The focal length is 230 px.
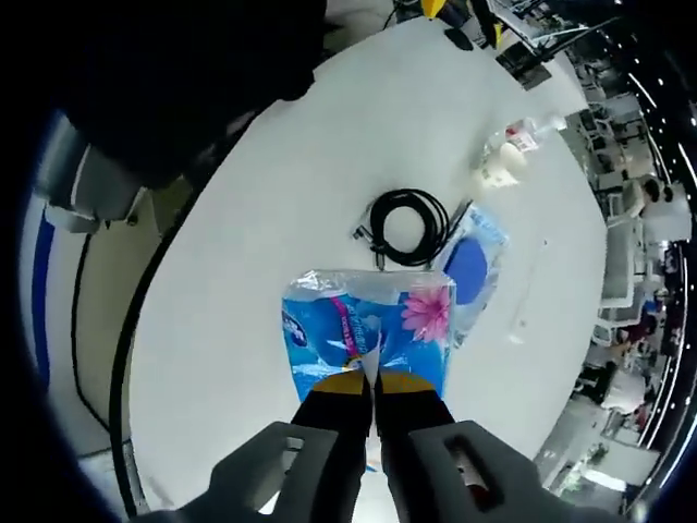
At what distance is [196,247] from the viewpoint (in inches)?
9.30

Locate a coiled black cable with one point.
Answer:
[407, 227]

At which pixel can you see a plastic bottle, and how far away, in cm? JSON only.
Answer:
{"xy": [525, 135], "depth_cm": 27.7}

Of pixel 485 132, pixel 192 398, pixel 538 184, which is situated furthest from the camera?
pixel 538 184

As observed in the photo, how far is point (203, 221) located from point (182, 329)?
147 millimetres

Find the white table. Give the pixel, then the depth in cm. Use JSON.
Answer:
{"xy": [305, 163], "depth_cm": 28.0}

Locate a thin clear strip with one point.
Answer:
(530,292)

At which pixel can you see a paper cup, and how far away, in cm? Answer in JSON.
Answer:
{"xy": [502, 163], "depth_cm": 28.9}

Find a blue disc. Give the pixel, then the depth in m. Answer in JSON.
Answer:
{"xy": [471, 268], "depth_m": 0.337}

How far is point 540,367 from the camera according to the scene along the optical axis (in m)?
0.44

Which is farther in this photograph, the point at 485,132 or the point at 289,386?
the point at 485,132

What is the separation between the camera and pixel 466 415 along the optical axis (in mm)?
355

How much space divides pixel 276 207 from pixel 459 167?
0.998 ft

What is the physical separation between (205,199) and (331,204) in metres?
0.17

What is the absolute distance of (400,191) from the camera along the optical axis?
0.31 meters

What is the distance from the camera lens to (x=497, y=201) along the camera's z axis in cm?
38.2

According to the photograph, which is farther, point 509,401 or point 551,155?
point 551,155

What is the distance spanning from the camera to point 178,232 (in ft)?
0.74

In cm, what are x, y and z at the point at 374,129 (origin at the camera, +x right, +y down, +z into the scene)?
(0.9, -20.9, 31.0)

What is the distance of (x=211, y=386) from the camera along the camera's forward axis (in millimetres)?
234

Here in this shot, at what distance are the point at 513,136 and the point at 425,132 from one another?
0.16 m

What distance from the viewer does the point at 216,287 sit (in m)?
0.24

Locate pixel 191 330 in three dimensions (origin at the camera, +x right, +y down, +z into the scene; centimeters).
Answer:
(-23.3, 8.5, 23.0)
